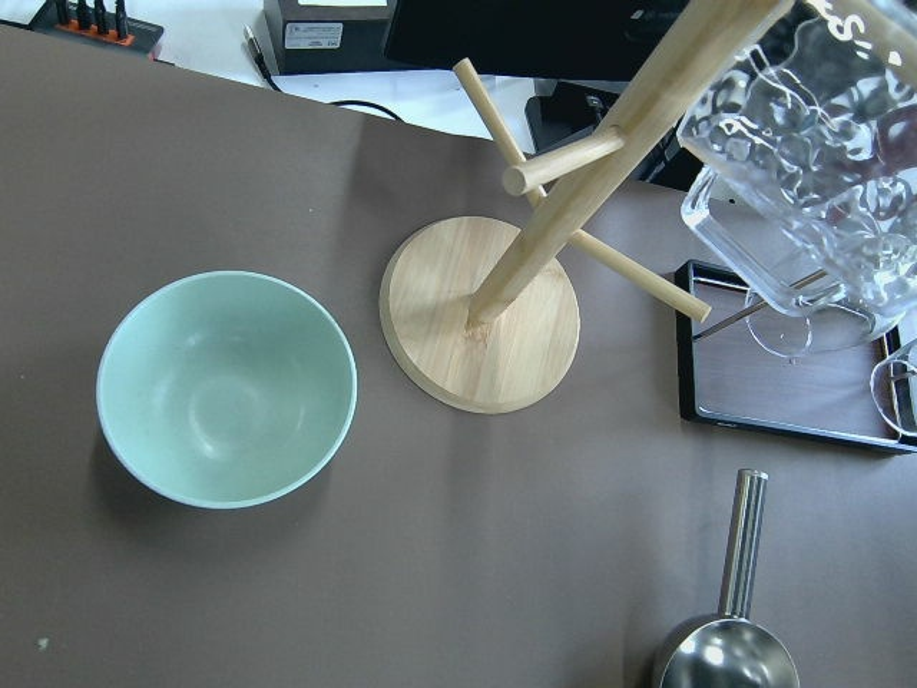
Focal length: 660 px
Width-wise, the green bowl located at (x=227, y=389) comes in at 0.132 m.
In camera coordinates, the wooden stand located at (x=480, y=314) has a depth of 0.454 m.
